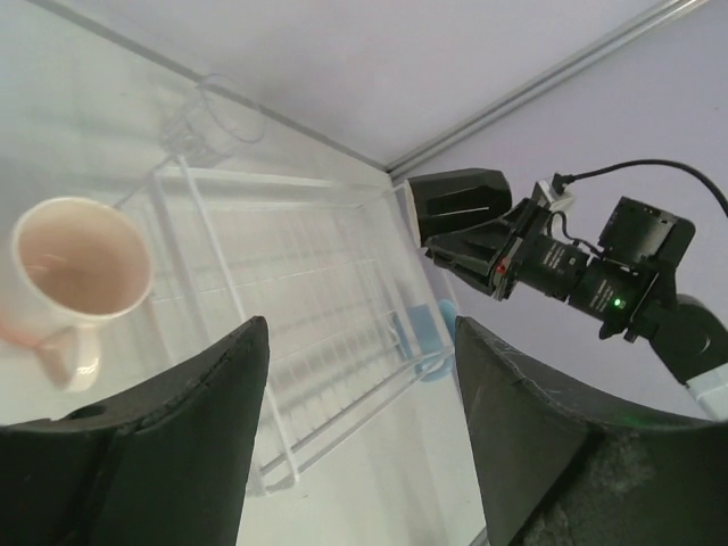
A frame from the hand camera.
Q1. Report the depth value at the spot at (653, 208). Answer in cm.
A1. 38.2 cm.

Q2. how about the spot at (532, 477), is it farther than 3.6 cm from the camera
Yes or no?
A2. Yes.

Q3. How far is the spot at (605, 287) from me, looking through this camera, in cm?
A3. 40.2 cm.

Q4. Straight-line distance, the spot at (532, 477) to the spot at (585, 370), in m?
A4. 0.807 m.

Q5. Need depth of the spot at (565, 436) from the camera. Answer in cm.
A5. 6.7 cm.

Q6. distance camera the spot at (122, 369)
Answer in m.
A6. 0.366 m.

